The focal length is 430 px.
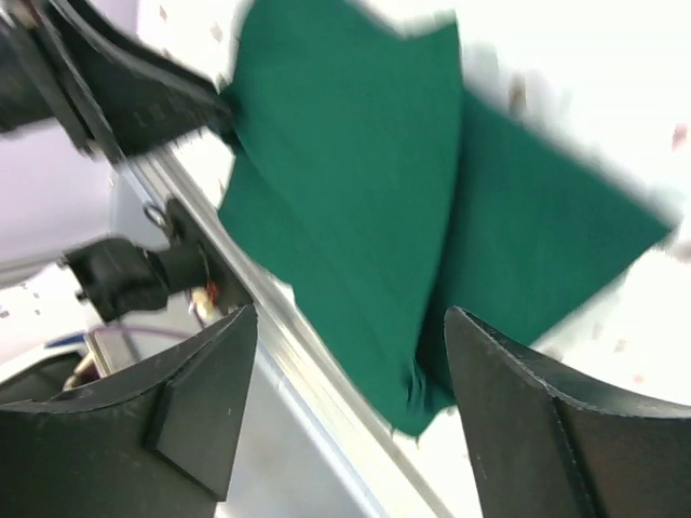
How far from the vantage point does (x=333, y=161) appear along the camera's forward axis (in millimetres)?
265

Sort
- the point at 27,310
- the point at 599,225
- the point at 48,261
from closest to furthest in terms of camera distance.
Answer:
the point at 599,225 → the point at 27,310 → the point at 48,261

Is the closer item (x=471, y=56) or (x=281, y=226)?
(x=471, y=56)

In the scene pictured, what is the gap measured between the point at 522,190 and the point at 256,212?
0.219 metres

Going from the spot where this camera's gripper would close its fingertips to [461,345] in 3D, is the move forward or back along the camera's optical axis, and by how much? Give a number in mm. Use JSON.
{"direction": "back", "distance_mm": 21}

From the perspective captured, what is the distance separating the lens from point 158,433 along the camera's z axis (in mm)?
75

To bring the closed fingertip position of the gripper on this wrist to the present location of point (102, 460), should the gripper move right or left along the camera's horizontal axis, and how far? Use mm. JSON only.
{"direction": "left", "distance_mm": 34}

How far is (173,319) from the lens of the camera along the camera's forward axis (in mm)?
681

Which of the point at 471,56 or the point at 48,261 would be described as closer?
the point at 471,56

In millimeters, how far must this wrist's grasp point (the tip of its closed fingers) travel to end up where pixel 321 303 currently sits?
182

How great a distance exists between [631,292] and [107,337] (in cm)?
93.0

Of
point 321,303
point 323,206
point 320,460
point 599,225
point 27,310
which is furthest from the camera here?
point 320,460

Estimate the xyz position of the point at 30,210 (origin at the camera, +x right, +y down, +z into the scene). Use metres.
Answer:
(-0.506, -0.086, 0.657)

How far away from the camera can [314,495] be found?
0.532 m

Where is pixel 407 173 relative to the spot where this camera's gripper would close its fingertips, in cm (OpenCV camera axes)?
(3.1, -6.9, 8.7)

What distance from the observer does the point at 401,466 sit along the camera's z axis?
416mm

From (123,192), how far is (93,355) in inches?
16.78

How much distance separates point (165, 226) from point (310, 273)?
1.104 feet

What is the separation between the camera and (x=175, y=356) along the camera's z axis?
97mm

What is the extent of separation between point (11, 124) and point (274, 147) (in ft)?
0.518

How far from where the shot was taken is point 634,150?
0.216 meters

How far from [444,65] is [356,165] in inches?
2.92

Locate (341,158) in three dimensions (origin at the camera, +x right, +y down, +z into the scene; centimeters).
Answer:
(-0.8, -6.6, 26.0)

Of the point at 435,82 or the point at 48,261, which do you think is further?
the point at 48,261

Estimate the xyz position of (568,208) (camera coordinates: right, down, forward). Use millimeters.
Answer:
(109, -29, 214)

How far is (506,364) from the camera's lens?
9.2 centimetres

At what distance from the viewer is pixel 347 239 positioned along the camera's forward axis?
0.907 ft
